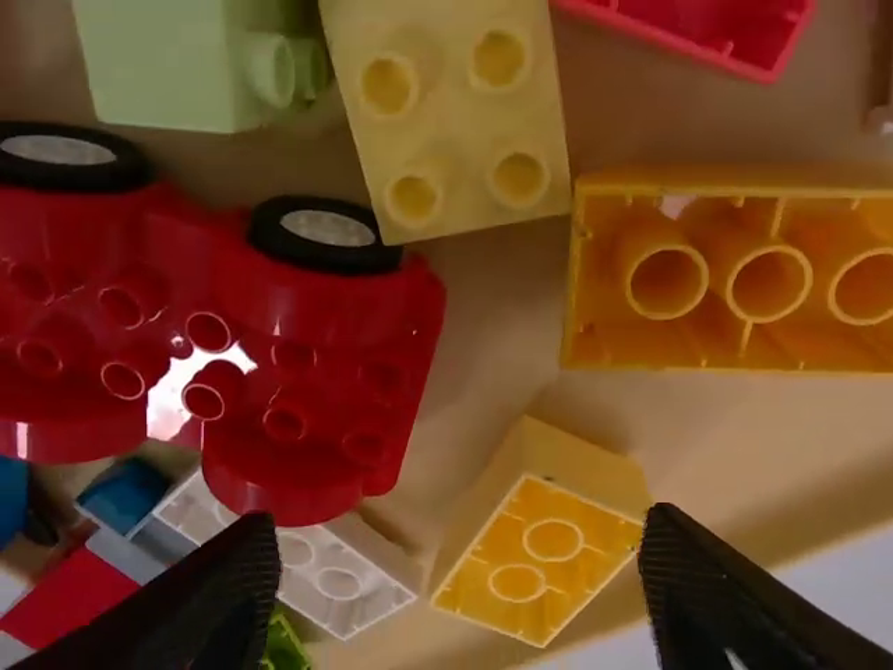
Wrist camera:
### left shift needed to align gripper with the small yellow block seen at (544, 557)? Reply YES or NO.
NO

### how far forward along the approach axis is the small yellow block seen at (544, 557) relative to the finger tips
Give it in centimetres. Roughly is fine. Just the number.
2

### Should the arm shift up or down, in the image from its camera, to be aimed at the small yellow block seen at (544, 557)?
down

